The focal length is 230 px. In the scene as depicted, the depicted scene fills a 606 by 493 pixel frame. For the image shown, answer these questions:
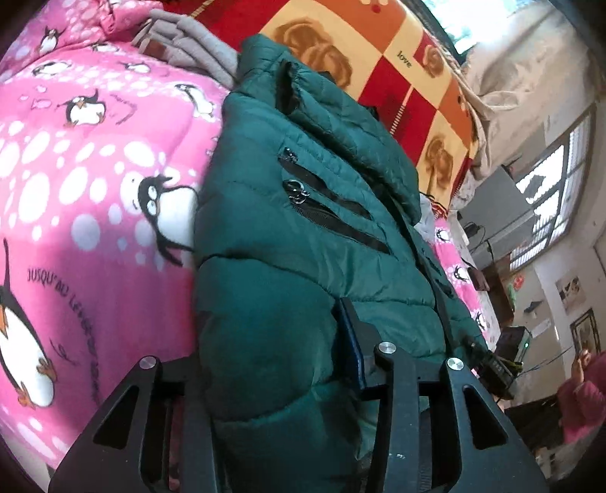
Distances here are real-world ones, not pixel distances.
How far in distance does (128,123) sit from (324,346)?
0.546ft

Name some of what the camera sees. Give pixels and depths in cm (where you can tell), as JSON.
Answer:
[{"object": "pink penguin blanket", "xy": [94, 190]}, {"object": "dark green puffer jacket", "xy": [303, 235], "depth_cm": 11.8}]

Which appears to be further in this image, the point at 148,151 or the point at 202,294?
the point at 148,151

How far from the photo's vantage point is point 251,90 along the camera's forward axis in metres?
0.22

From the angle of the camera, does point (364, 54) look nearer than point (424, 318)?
No

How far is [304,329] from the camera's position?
0.277ft

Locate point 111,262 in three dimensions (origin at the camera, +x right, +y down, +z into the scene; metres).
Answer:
(-0.075, 0.006, 0.069)

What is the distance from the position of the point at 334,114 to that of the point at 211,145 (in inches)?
8.13

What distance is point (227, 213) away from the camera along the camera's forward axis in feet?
0.32

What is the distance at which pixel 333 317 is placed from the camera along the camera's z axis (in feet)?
0.34

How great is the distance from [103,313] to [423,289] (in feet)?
0.70

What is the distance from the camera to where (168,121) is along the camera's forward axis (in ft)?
0.42

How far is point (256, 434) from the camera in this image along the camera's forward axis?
5.1 cm

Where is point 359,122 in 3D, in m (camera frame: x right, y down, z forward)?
(0.091, -0.197, 0.328)

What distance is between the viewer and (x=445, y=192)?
0.68 meters

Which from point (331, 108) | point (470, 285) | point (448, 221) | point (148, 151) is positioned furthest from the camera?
point (448, 221)

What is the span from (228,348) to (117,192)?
8.4 cm

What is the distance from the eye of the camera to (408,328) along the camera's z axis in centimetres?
13.7
